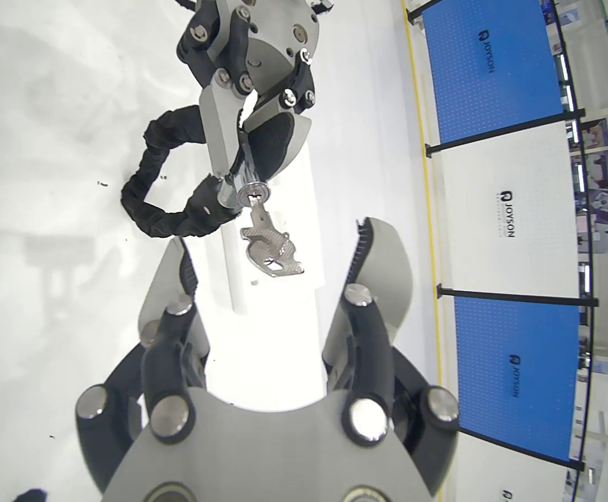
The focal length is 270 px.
point 376,167 depth estimate ... 80.2 inches
point 254,184 camera distance ... 5.9 inches
point 106,238 camera distance ... 12.6 inches
closest between point 45,285 and point 451,274 ... point 45,285
distant one of point 426,198, point 214,327 ... point 426,198
